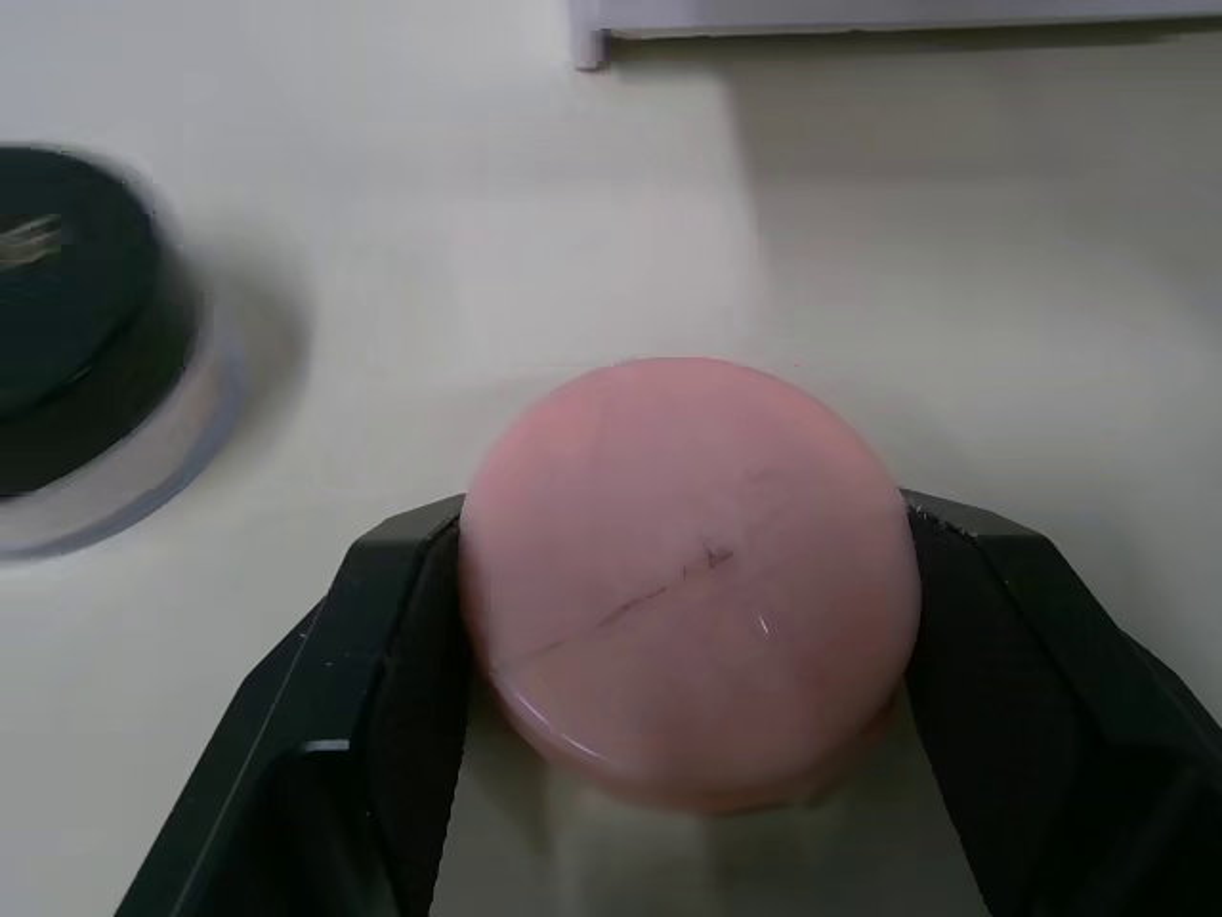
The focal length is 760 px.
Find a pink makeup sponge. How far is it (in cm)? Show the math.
Pixel: (690, 564)
Opposite edges: (463, 585), (917, 585)
Size in pixels = 917 - 463 = 454 px
True size ~ 5.0 cm
Depth = focal length * true size / size in pixels = 760 * 5.0 / 454 = 8.4 cm
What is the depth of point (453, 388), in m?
0.119
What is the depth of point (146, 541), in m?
0.107
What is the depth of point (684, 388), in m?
0.094
